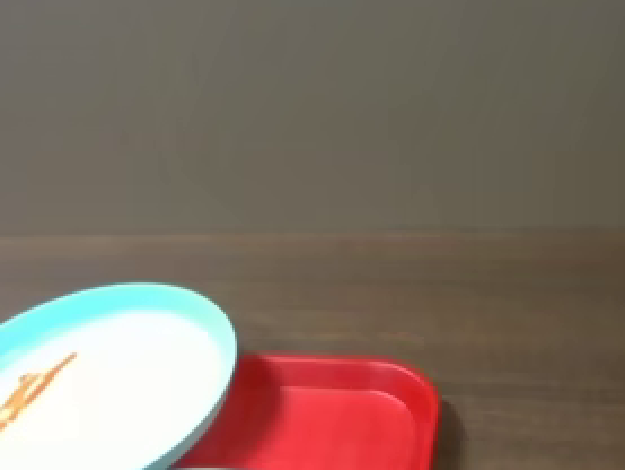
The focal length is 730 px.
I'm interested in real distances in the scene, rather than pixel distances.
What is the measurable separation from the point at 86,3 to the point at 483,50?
31.7cm

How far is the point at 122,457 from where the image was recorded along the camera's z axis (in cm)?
39.3

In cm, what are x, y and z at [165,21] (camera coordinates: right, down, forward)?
(-11.4, -16.8, 59.9)

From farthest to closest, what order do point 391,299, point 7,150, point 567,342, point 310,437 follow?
point 7,150
point 391,299
point 567,342
point 310,437

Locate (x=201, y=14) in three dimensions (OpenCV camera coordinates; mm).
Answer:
(-85, -171, 589)

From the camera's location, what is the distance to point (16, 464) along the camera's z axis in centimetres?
40.3

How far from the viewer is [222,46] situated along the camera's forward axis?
0.596 m

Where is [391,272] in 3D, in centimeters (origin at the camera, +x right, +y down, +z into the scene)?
(6.2, 2.9, 56.4)

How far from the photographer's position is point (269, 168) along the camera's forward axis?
24.88 inches

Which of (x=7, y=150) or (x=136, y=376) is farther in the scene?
(x=7, y=150)

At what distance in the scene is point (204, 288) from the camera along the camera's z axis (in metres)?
0.583

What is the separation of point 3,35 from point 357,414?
452mm

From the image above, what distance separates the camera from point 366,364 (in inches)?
16.84

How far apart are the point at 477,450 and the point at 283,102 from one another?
1.106ft

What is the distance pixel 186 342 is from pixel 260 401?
0.067 meters

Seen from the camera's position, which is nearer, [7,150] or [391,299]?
[391,299]

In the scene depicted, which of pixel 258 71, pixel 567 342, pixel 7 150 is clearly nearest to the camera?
pixel 567 342

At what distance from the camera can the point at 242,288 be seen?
1.884 ft

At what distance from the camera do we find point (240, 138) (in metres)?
0.627

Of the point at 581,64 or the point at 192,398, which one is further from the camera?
the point at 581,64

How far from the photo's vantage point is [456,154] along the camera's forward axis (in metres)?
0.585

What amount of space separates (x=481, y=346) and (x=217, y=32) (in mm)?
322

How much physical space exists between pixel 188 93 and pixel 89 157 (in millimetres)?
118
